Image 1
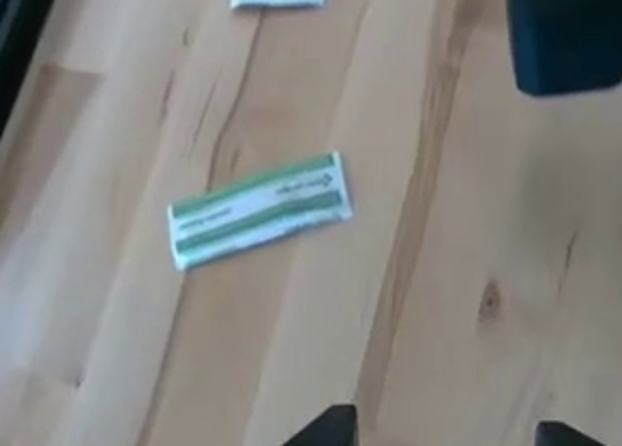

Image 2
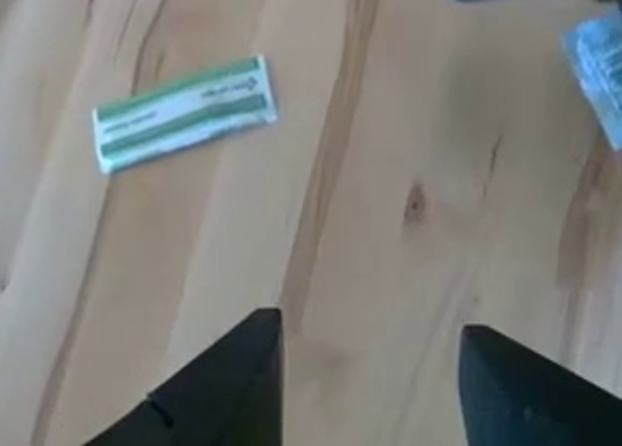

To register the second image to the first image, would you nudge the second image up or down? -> down
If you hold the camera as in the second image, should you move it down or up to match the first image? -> up
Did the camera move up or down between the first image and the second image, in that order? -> down
